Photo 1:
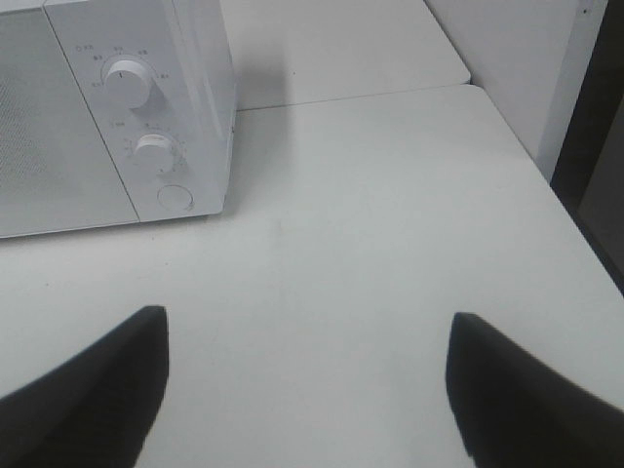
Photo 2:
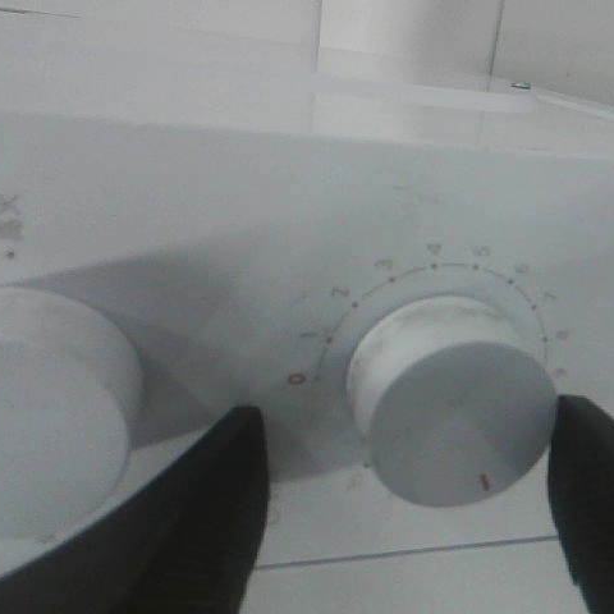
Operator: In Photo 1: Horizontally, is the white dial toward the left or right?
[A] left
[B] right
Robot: A
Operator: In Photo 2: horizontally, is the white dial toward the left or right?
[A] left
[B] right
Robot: B
